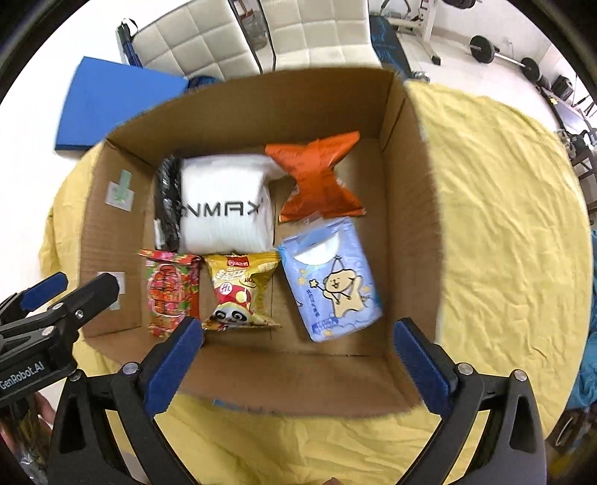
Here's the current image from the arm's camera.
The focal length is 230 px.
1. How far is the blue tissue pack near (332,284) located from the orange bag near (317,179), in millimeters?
~89 mm
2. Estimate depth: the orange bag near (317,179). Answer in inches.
~7.1 in
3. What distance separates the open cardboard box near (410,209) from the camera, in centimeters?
~16.5 cm
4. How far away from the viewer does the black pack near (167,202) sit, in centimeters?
~21.5 cm
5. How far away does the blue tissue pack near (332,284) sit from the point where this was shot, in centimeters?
~19.4 cm
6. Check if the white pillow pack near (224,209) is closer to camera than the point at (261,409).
no
